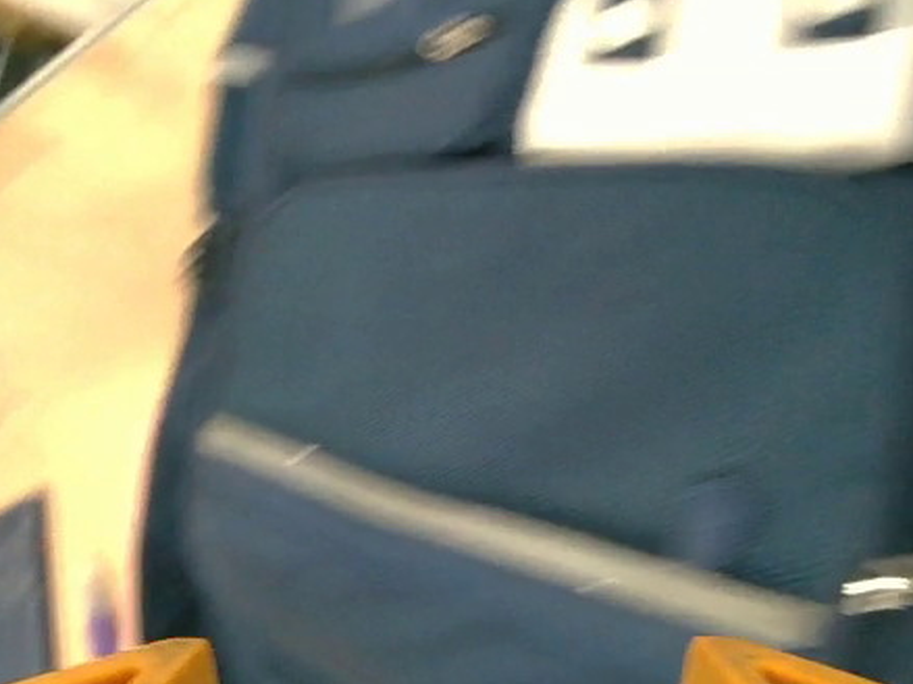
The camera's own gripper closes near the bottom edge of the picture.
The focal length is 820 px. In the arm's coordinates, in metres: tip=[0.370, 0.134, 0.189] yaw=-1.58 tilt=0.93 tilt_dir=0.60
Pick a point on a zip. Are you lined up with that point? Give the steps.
Zip: at (687, 595)
Going straight down, the gripper lands at: (752, 639)
Offset right in the picture ≈ -0.012 m
Offset up in the picture ≈ 0.009 m
Picture right, in the arm's axes = (cos(yaw), sin(yaw)) = (cos(-1.58), sin(-1.58)) = (-0.009, -1.000)
Picture up, in the arm's axes = (-sin(yaw), cos(yaw)) = (1.000, -0.009)
Move = offset right × picture right + offset up × picture up = -0.012 × (-0.009, -1.000) + 0.009 × (1.000, -0.009) = (0.009, 0.012) m
Target = tip + move = (0.370, 0.134) + (0.009, 0.012) = (0.379, 0.146) m
Length of the move = √(0.009² + 0.012²) = 0.015 m
Lined up (within 0.02 m)? 0.015 < 0.02, so yes
